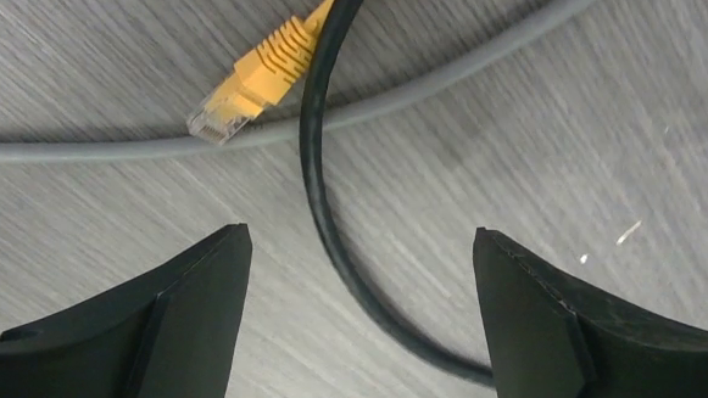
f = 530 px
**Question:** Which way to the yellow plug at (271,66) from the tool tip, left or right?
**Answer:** Left.

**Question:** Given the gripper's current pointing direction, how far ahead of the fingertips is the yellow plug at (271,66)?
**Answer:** About 2.9 centimeters.

